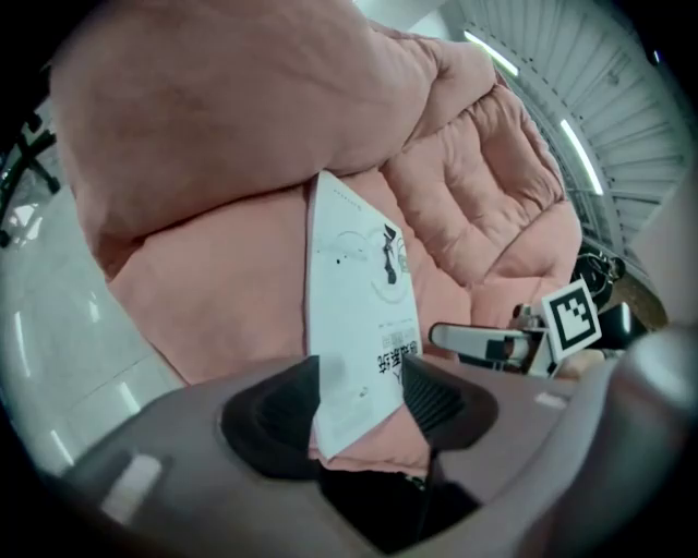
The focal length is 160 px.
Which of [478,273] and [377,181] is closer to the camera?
[377,181]

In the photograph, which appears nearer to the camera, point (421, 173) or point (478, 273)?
point (421, 173)

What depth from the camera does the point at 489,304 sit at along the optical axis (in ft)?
0.989

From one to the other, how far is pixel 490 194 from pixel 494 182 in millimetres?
43

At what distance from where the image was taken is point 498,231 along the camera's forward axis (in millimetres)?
324

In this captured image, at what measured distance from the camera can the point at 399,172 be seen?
0.277 meters

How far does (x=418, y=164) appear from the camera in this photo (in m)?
0.275

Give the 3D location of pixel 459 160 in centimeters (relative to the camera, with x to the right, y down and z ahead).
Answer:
(22.7, -25.8, 28.5)

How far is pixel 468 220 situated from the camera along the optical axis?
0.355m

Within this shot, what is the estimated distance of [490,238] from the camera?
33.0 cm

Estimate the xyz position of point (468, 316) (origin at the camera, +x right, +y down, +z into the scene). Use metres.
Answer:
(0.235, 0.085, 0.304)

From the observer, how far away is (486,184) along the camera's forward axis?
31.0 cm

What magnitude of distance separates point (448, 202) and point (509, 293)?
9.80 inches

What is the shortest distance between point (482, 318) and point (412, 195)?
293mm

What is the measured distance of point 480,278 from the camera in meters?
0.351

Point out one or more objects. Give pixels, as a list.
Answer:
- book [354,293]

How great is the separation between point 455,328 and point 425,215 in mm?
247

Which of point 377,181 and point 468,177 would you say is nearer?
point 377,181
